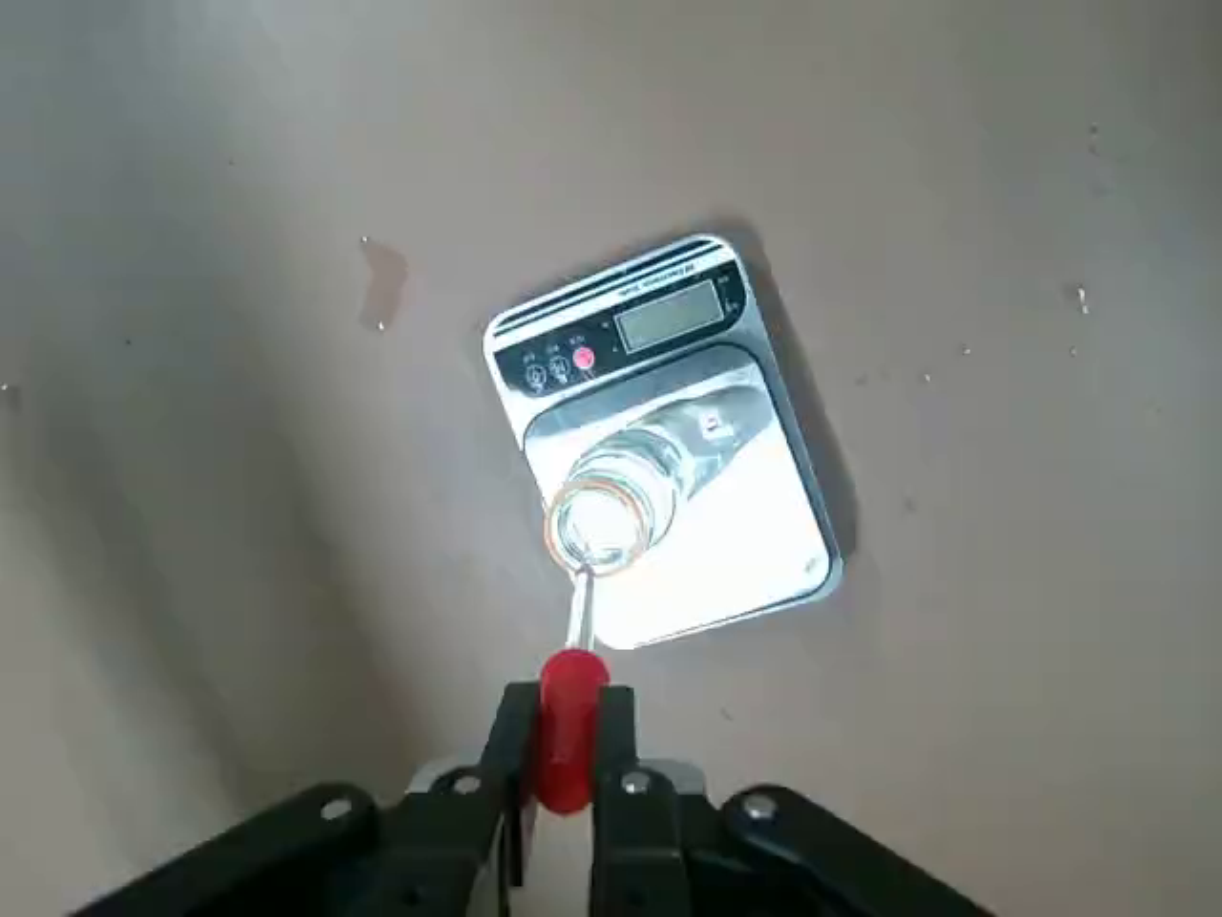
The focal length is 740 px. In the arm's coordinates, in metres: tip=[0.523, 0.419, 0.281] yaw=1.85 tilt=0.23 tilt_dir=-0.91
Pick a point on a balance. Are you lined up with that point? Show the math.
Balance: at (655, 335)
Going straight down, the gripper lands at: (698, 474)
Gap right in the picture ≈ -0.025 m
Gap up in the picture ≈ 0.072 m
Picture right, in the arm's axes = (cos(yaw), sin(yaw)) = (cos(1.85), sin(1.85)) = (-0.276, 0.961)
Picture up, in the arm's axes = (-sin(yaw), cos(yaw)) = (-0.961, -0.276)
Move = gap right × picture right + gap up × picture up = -0.025 × (-0.276, 0.961) + 0.072 × (-0.961, -0.276) = (-0.062, -0.044) m
Goal = tip + move = (0.523, 0.419) + (-0.062, -0.044) = (0.461, 0.375) m
Length of the move = √((-0.062)² + (-0.044)²) = 0.076 m
Lined up (within 0.02 m)? 0.076 ≥ 0.02, so no
